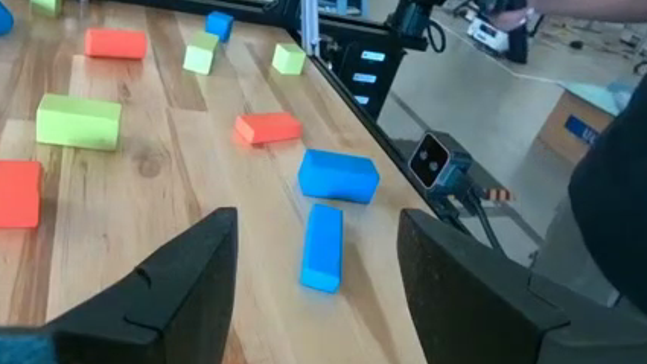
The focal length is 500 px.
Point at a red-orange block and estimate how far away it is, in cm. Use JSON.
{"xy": [12, 188], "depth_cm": 30.0}
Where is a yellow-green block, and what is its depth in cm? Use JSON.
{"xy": [76, 122], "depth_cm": 38.5}
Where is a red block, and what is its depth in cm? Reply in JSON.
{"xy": [273, 127], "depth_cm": 48.6}
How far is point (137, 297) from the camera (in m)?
0.066
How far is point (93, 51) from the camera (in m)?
0.537
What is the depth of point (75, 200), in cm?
34.3
